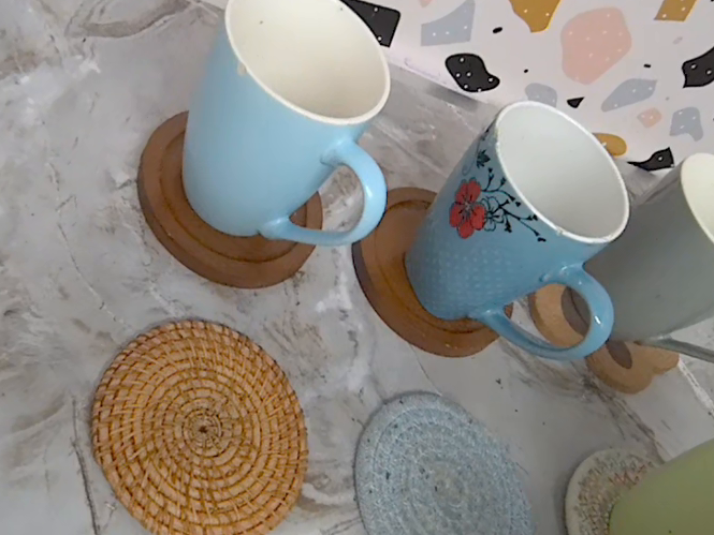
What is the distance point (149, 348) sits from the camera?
13.35 inches

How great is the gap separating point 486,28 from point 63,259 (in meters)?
0.374

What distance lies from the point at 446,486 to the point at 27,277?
236 mm

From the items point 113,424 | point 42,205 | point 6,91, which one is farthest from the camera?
point 6,91

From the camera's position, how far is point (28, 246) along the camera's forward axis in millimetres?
339

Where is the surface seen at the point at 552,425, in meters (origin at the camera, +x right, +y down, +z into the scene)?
(0.114, 0.092, 0.455)

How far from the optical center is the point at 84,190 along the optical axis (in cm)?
37.0

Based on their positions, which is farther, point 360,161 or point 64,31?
point 64,31

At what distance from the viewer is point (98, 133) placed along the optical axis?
393mm

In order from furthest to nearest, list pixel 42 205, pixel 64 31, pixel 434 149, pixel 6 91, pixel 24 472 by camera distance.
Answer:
pixel 434 149 > pixel 64 31 > pixel 6 91 > pixel 42 205 > pixel 24 472

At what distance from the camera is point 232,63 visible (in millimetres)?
311

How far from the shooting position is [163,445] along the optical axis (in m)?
0.319

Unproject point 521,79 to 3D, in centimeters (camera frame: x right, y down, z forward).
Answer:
(12.5, -13.7, 61.9)

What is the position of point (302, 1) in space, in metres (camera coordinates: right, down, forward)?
(-0.030, -0.118, 0.358)

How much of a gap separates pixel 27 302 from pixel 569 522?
0.310 metres

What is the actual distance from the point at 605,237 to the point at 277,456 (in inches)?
7.30

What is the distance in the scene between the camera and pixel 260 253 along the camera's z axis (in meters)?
0.394

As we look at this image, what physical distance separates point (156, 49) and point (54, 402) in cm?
23.0

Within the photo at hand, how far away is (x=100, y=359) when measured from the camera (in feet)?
1.076

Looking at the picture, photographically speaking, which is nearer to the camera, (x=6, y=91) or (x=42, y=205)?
(x=42, y=205)

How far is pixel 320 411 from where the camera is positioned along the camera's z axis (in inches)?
14.82

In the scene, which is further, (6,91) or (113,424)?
(6,91)

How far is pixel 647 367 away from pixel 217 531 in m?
0.329
